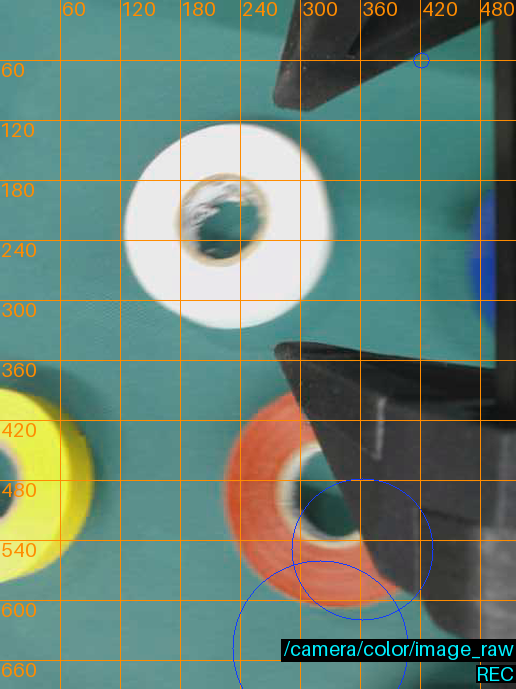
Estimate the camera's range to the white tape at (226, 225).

Somewhere near 28.3 centimetres.

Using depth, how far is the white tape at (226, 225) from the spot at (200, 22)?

It comes to 9.3 centimetres.

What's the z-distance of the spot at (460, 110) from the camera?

That's 26.8 centimetres.

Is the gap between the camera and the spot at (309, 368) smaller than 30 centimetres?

yes

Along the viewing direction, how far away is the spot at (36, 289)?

It's 30.0 centimetres away.

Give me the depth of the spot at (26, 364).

I'd estimate 29.6 centimetres.

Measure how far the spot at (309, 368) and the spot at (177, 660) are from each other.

Straight line: 18.2 centimetres.

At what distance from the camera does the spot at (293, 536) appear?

24.0 centimetres, roughly.

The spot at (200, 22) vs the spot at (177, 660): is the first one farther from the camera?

yes

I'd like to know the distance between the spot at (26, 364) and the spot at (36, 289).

roughly 3.3 centimetres

